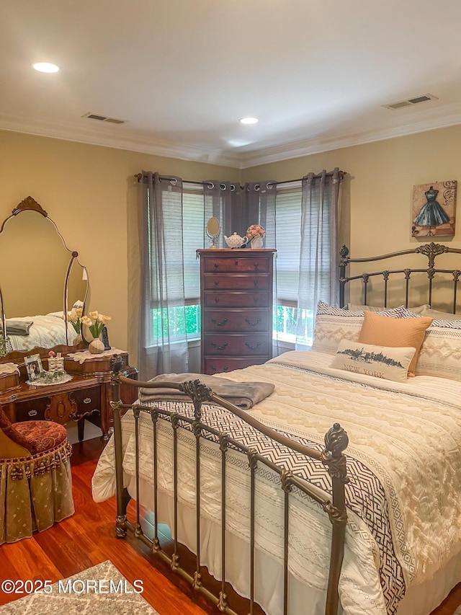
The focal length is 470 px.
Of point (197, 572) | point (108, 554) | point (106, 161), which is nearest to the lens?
point (197, 572)

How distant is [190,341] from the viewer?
4.94 metres

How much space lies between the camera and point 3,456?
2541 millimetres

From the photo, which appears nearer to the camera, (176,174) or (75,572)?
(75,572)

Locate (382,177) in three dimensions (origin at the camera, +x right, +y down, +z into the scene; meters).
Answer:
(1.28, -1.09, 3.97)

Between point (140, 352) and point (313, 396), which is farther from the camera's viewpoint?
point (140, 352)

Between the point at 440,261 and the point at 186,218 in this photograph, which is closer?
the point at 440,261

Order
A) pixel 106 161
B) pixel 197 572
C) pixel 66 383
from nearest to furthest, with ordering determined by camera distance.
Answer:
pixel 197 572 < pixel 66 383 < pixel 106 161

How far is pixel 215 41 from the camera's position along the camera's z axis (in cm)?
237

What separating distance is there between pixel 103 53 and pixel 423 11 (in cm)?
158

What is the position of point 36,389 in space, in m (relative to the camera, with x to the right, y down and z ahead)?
(-1.34, 0.57, 3.26)

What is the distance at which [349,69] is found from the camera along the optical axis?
274 centimetres

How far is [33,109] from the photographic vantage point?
3.45m

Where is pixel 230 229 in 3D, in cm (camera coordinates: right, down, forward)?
(0, -82, 502)

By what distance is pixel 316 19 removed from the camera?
2.16 m

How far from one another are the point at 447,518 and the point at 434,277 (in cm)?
216

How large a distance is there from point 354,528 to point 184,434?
0.89 metres

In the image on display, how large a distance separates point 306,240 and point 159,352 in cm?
176

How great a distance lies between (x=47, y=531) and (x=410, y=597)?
6.26ft

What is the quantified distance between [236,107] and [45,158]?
63.3 inches

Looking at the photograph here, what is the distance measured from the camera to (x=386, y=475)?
5.59 feet

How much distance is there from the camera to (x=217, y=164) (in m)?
5.02

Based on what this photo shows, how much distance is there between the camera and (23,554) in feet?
7.99
